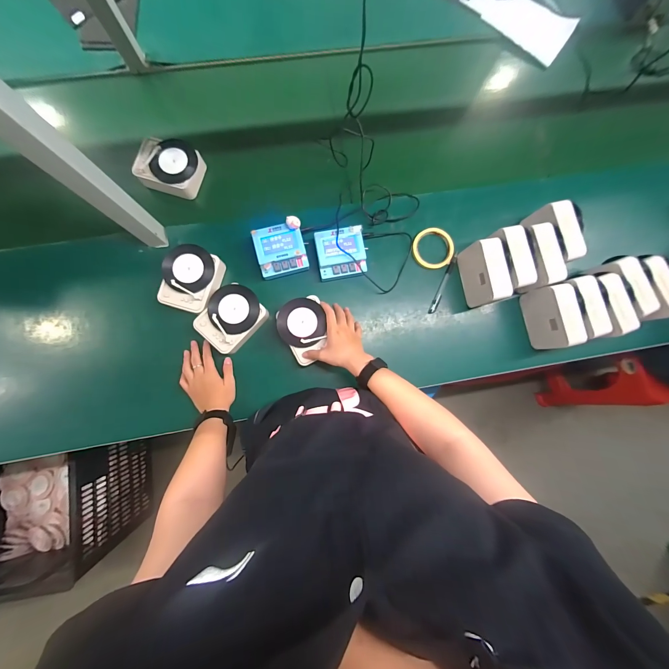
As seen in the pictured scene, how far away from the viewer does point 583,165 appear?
76.7cm

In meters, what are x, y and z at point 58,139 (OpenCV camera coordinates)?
(-0.358, -0.253, 0.365)

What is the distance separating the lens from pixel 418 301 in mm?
639

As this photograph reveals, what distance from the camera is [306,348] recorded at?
22.42 inches

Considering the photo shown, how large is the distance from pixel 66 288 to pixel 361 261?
25.90 inches

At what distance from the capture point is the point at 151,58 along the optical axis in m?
0.66

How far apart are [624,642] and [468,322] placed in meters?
0.54

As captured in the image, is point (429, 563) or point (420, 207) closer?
point (429, 563)

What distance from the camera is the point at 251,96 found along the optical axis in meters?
0.79

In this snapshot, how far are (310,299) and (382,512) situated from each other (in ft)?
1.41

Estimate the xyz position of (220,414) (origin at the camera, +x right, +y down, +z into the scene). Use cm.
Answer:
(-22.0, 15.4, 54.2)

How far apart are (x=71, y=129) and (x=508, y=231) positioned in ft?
3.29

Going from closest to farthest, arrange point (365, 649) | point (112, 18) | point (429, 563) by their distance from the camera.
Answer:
point (365, 649)
point (429, 563)
point (112, 18)

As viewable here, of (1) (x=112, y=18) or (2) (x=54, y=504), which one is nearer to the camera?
(1) (x=112, y=18)

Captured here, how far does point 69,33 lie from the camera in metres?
0.78

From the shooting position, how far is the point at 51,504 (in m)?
1.06

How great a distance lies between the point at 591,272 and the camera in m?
0.63

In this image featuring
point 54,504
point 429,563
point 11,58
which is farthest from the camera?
point 54,504

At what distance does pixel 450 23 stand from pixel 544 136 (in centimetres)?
39.5

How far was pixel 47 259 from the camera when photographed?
2.001 ft

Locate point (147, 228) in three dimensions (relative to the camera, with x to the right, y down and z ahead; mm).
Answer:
(-366, -208, 551)

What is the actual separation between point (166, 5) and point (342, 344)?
35.15 inches

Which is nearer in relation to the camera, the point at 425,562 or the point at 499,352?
the point at 425,562
